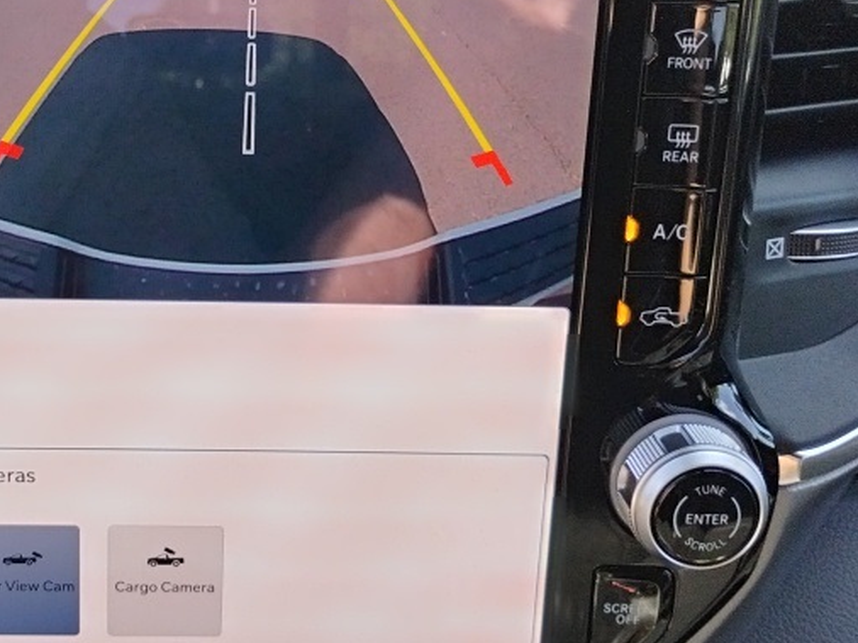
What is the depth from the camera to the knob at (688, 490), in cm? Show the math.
Edges: (608, 490), (768, 491)
Real span parallel to the image plane: about 4.0 cm
Span in the image = sqrt((768 - 608)^2 + (491 - 490)^2) = 160 px
Focal length: about 1400 px
Distance = focal length * real span / span in the image = 1400 * 4.0 / 160 = 35.0 cm
